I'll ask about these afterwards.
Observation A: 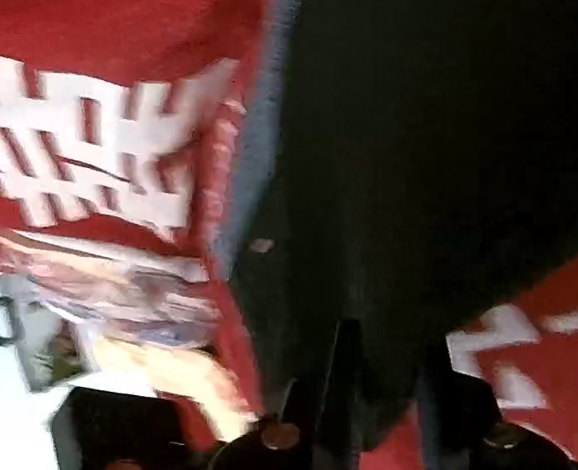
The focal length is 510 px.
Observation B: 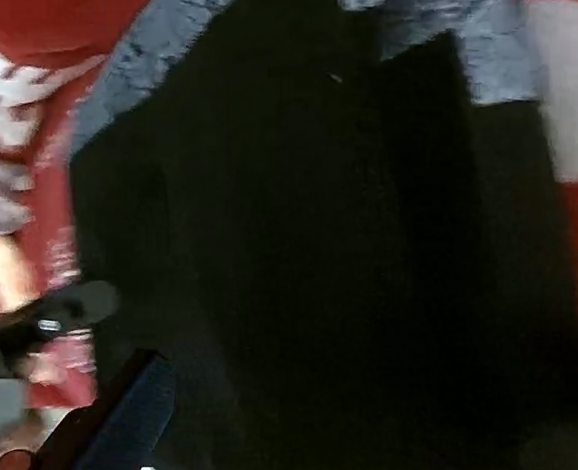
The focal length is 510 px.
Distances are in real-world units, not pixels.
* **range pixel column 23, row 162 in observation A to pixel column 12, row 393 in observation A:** 2.608 m
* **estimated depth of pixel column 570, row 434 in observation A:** 0.143 m
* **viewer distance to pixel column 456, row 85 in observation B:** 0.124 m
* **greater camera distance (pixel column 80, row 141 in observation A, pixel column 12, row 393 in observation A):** pixel column 12, row 393 in observation A
